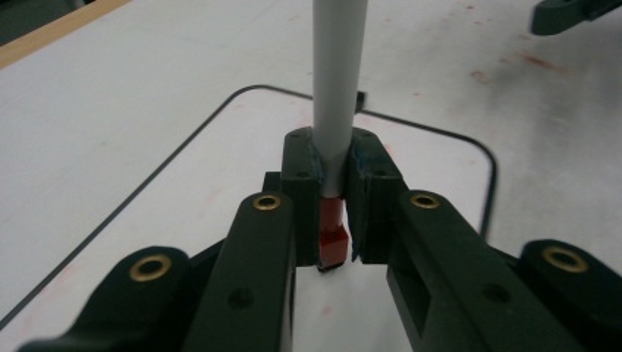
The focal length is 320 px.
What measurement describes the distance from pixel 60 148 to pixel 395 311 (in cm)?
21.0

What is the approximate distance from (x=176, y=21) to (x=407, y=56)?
0.707ft

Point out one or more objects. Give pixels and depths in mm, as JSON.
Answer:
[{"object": "marker", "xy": [336, 88], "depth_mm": 80}]

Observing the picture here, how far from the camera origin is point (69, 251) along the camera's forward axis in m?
0.147

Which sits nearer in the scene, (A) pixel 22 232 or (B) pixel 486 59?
(A) pixel 22 232

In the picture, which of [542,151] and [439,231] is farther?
[542,151]

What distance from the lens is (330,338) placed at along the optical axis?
11.4 cm

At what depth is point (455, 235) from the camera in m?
0.063

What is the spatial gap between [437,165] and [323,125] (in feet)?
0.313

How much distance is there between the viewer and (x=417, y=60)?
22.7 centimetres

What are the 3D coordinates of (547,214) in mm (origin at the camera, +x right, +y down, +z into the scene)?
(107, 17, 142)

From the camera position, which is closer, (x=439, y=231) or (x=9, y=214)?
(x=439, y=231)

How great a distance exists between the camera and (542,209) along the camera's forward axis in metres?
0.144

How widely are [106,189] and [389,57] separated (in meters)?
0.202

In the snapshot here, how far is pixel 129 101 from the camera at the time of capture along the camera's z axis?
0.721 ft

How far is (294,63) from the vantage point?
9.31 inches

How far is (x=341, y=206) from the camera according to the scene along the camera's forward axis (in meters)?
0.108

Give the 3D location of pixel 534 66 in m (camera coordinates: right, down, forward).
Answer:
(0.151, -0.074, 0.214)
